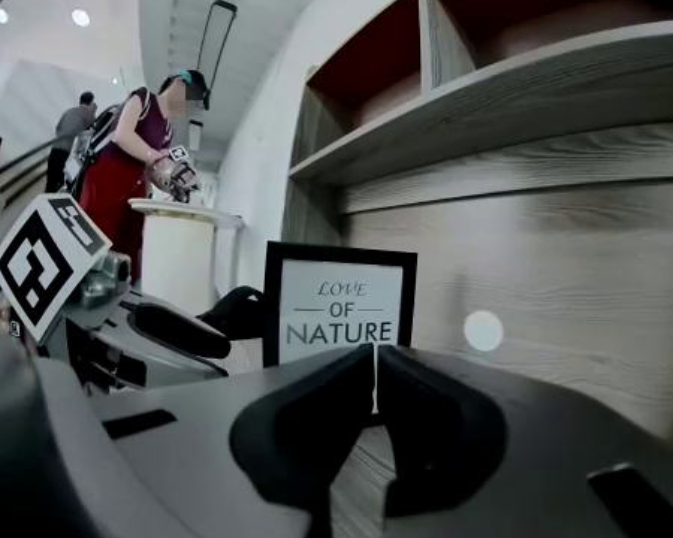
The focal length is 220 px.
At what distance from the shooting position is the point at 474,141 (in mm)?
193

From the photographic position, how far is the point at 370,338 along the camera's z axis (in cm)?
23.9

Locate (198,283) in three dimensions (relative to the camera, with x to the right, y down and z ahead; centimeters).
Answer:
(-62.1, 7.7, 97.5)

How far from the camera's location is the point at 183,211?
82.7 cm

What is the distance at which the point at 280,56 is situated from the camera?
1407 mm

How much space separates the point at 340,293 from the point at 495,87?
228 millimetres

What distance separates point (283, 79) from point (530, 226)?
5.253 feet

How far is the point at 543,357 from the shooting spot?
0.581 feet

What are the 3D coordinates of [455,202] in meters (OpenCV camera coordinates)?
(0.156, -0.085, 0.262)

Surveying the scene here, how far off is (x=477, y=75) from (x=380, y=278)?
203mm

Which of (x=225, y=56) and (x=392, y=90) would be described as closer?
(x=392, y=90)

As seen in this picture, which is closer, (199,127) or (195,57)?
(195,57)

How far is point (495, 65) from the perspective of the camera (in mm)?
95

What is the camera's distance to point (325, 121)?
42.8cm

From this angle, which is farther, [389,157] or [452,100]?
[389,157]

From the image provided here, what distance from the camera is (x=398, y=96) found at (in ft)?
1.134

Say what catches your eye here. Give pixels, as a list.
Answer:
- person [138, 147]

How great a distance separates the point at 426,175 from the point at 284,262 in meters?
0.227
